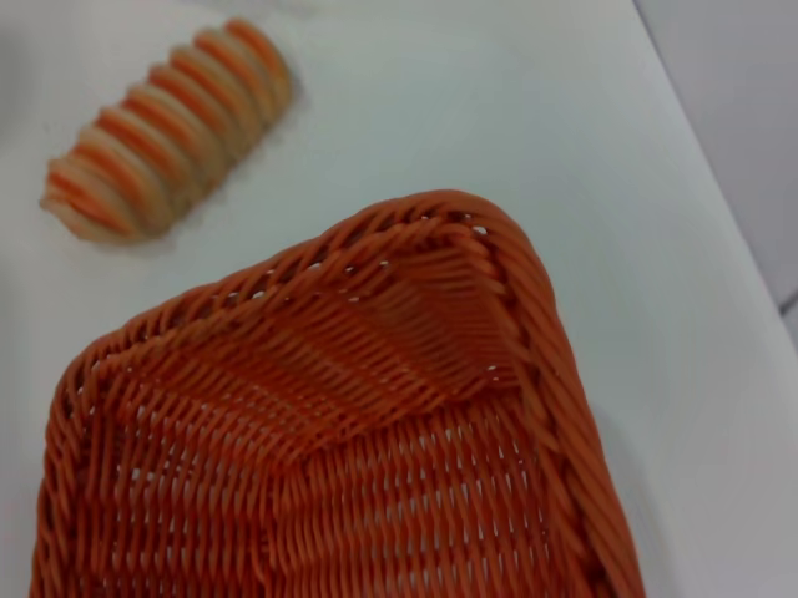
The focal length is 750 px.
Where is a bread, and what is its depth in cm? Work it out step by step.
Position in the image: (168, 131)
Endpoints: (67, 228), (276, 48)
Size in the image = √((276 - 67)² + (228 - 48)²) = 276 px
Real size ≈ 13.8 cm
Depth = focal length · real size / size in the image = 750 · 13.8 / 276 = 37.5 cm
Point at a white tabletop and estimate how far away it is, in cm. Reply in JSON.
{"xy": [524, 138], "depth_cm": 42.0}
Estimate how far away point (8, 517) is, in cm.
32.6
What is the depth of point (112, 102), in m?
0.416
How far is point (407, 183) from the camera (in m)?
0.404
